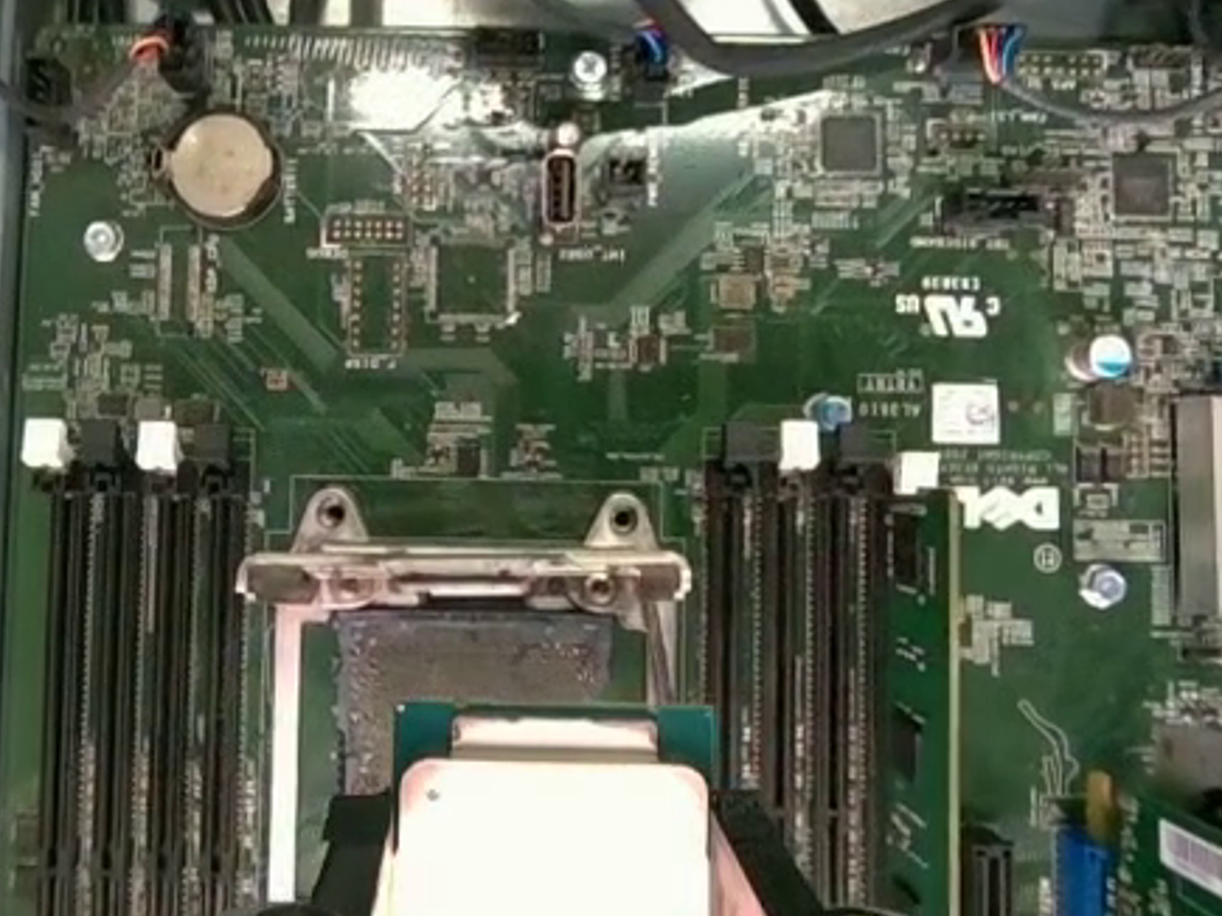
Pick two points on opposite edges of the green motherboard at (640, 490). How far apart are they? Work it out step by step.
True span ≈ 22.3 cm
Edge pixels: (12, 490), (1172, 490)
Span in pixels = 1172 - 12 = 1160 px
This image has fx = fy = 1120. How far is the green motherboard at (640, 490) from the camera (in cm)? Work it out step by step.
Distance = focal length · true span / span in pixels = 1120 · 22.3 / 1160 = 21.5 cm
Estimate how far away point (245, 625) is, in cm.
21.0
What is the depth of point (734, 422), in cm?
21.3
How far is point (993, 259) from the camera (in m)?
0.217
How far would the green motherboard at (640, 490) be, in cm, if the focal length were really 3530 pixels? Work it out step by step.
Distance = focal length · true span / span in pixels = 3530 · 22.3 / 1160 = 67.9 cm
